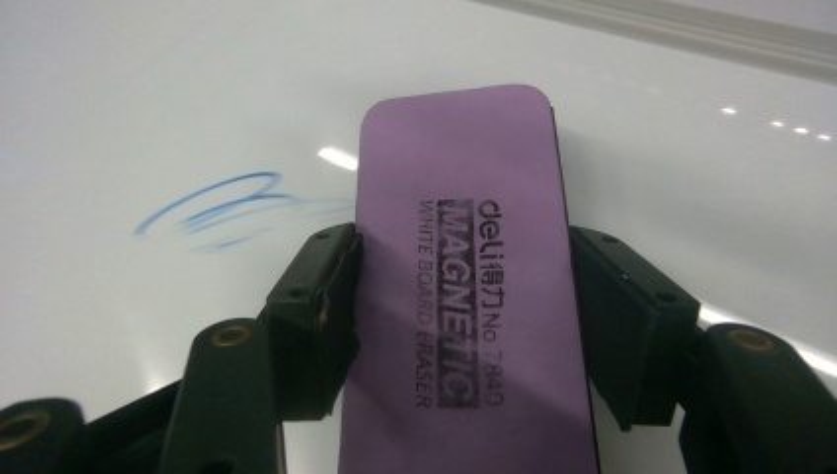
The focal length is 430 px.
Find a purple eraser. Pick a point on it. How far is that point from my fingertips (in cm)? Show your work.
Where the fingertips would meet: at (451, 261), depth ~ 11.2 cm
Purple eraser: at (466, 395), depth ~ 8.0 cm
Forward = object depth - fingertip depth = 8.0 - 11.2 = -3.2 cm
Right of the fingertips ~ 0.0 cm
Down from the fingertips ~ 2.3 cm
Total distance = sqrt(forward**2 + right**2 + down**2) = sqrt((-3.2)**2 + 0.0**2 + 2.3**2) = 3.9 cm
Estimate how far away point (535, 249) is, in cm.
8.7
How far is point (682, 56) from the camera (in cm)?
13.9
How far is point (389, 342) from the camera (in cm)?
8.5
